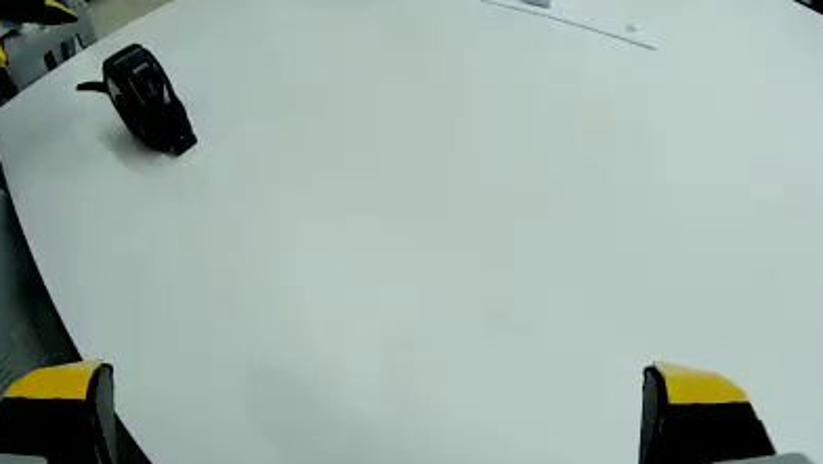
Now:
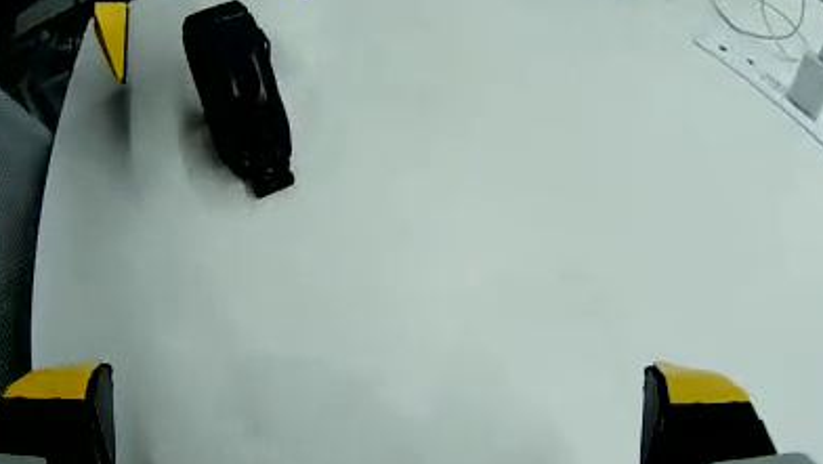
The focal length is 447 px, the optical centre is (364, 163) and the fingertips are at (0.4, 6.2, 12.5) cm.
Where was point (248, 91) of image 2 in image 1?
[157, 90]
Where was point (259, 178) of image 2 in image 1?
[177, 143]
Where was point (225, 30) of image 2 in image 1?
[134, 61]
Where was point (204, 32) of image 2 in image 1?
[120, 66]
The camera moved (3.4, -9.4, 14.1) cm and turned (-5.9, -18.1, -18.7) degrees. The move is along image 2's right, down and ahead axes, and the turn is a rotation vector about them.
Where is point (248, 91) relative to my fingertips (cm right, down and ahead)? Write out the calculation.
Same point in image 1: (157, 90)
Lens distortion: too large to triangulate
Depth ≈ 22.6 cm
Right of the camera ≈ -6.0 cm
Down from the camera ≈ -3.8 cm
From the fingertips = (right, down, depth) - fingertips = (-6.0, -3.8, 22.6) - (0.4, 6.2, 12.5) = (-6.4, -10.0, 10.1) cm
Would the fingertips close on that exact spot? no
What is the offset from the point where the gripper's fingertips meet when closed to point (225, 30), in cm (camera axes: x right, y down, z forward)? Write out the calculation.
Same point in image 1: (134, 61)
Lens distortion: too large to triangulate
Depth ≈ 22.2 cm
Right of the camera ≈ -7.4 cm
Down from the camera ≈ -7.1 cm
From the fingertips = (right, down, depth) - fingertips = (-7.4, -7.1, 22.2) - (0.4, 6.2, 12.5) = (-7.8, -13.3, 9.7) cm
Would the fingertips close on that exact spot? no
